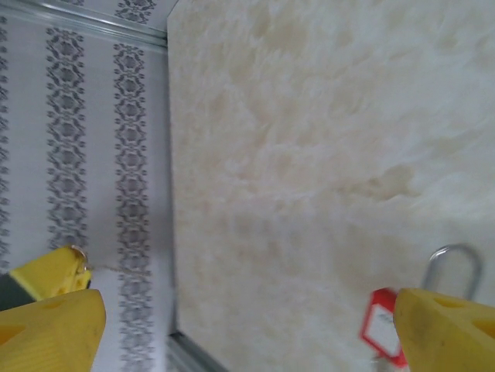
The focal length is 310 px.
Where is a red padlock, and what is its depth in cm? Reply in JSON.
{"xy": [379, 333], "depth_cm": 24.1}
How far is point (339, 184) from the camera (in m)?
0.299
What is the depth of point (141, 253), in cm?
71.4
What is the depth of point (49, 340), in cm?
6.9
